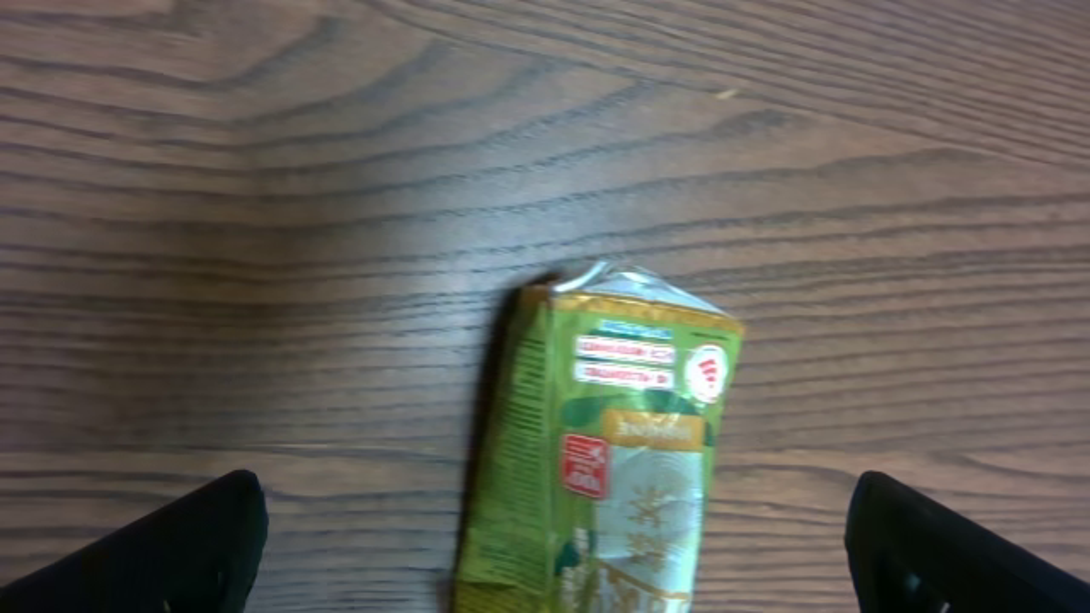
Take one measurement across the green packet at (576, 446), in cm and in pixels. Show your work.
Physical size: about 6.0 cm
Opposite edges: (487, 429), (713, 472)
Size in pixels = sqrt((713 - 487)^2 + (472 - 429)^2) = 230 px
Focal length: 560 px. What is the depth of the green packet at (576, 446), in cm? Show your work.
Distance = focal length * physical size / size in pixels = 560 * 6.0 / 230 = 14.6 cm
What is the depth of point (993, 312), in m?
0.226
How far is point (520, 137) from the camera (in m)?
0.169
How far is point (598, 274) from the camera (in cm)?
14.4
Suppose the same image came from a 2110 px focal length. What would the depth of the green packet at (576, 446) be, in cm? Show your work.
Distance = focal length * physical size / size in pixels = 2110 * 6.0 / 230 = 55.0 cm
